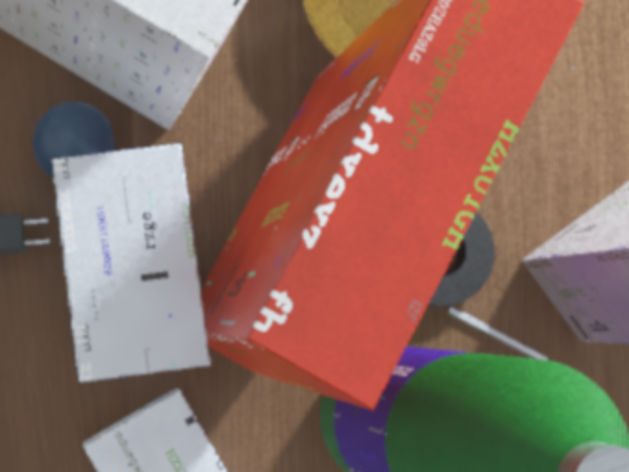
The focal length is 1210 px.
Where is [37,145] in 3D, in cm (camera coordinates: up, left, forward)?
(5.4, 16.4, 71.0)

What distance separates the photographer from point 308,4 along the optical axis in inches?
29.50

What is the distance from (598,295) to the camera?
0.733 meters

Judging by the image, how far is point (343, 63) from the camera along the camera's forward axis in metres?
0.677

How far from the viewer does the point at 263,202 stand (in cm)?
68.2

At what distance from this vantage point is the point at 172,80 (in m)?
0.628

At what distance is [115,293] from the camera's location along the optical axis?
586 mm

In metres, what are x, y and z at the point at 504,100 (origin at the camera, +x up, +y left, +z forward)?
(0.054, -0.074, 0.500)

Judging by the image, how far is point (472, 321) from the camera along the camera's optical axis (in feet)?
2.586

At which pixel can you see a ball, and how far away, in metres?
(71, 134), 0.702 metres

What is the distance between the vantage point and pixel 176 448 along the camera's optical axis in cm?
72.6
